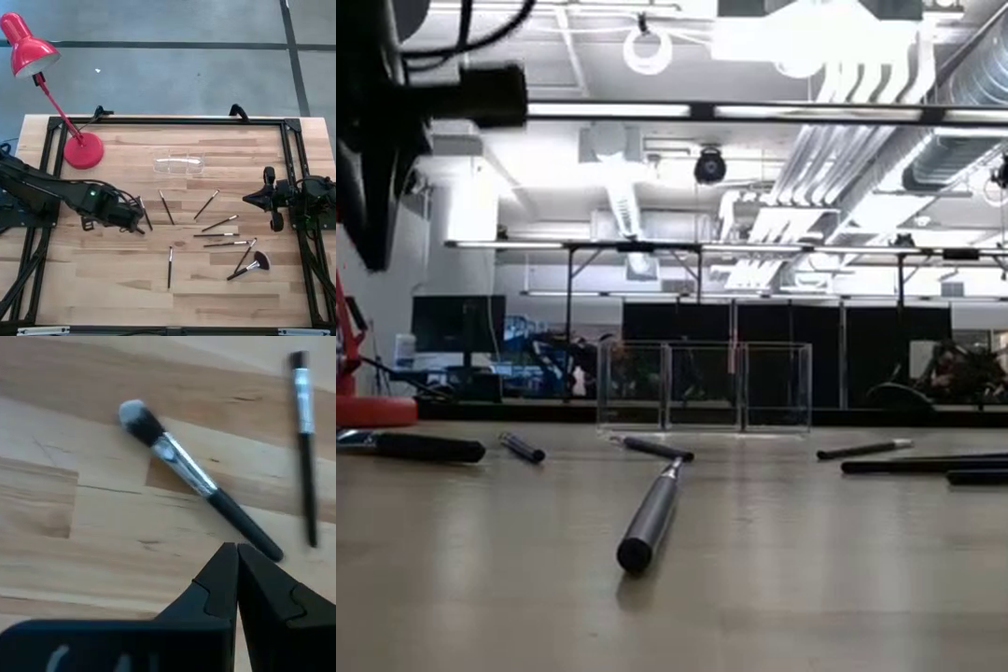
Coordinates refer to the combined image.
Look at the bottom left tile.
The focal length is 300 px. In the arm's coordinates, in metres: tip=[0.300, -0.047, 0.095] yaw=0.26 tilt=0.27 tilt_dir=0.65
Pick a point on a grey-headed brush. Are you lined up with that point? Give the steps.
Grey-headed brush: pixel (191, 476)
Spot straight below the gripper: (191, 500)
Offset right in the picture ≈ 0.000 m
Offset up in the picture ≈ 0.018 m
Picture right, in the arm's axes = (cos(yaw), sin(yaw)) = (cos(0.26), sin(0.26)) = (0.966, 0.257)
Picture up, in the arm's axes = (-sin(yaw), cos(yaw)) = (-0.257, 0.966)
Move = offset right × picture right + offset up × picture up = 0.000 × (0.966, 0.257) + 0.018 × (-0.257, 0.966) = (-0.005, 0.017) m
Goal = tip + move = (0.300, -0.047) + (-0.005, 0.017) = (0.295, -0.030) m
Length of the move = √((-0.005)² + 0.017²) = 0.018 m
Lined up (within 0.02 m)? 0.018 < 0.02, so yes
